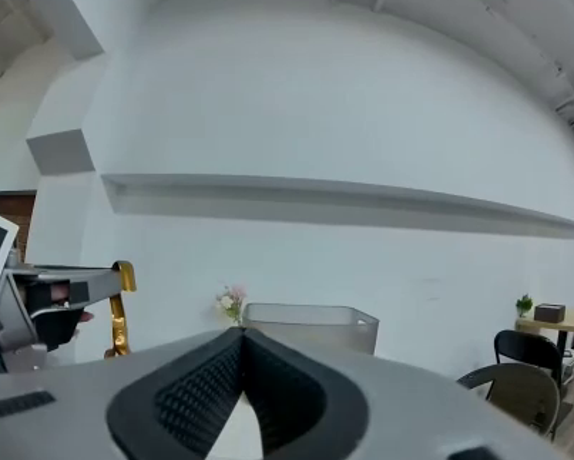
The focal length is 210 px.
**How far are the surface at 235,220 and the surface at 163,238 from each other? I need it in inches. Roughly is fine. Number only.**
14

**Guess how far the surface at 334,145 is from the lens. I need it in inches. Roughly is fine. Number only.**
37

**What's the depth of the surface at 81,83 in this frame? I need it in inches. Roughly is fine. Number only.**
24

**is the surface at 235,220 closer than 50 in to the camera
Write 1 for yes and 0 for no.**
1

**I want to know how far the surface at 163,238 is from the camera. I need it in inches. Roughly is fine. Number only.**
34

**What's the distance from my viewpoint to the surface at 138,36? I need it in inches. Roughly is fine. Number only.**
34

